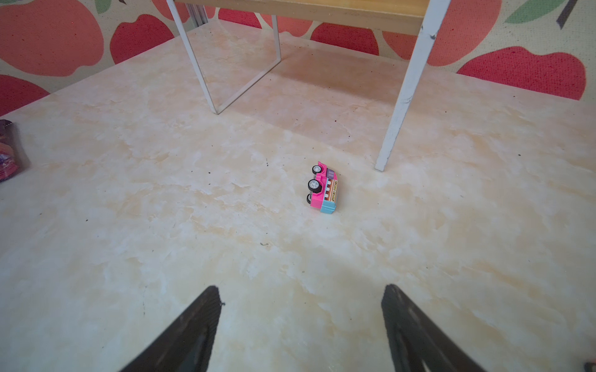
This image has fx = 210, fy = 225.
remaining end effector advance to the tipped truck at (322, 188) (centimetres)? 14.1
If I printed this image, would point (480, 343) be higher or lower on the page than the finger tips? lower
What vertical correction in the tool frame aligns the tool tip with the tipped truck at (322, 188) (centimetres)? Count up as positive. -2.4
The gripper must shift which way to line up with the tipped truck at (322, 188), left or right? right
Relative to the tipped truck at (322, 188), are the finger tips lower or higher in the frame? lower
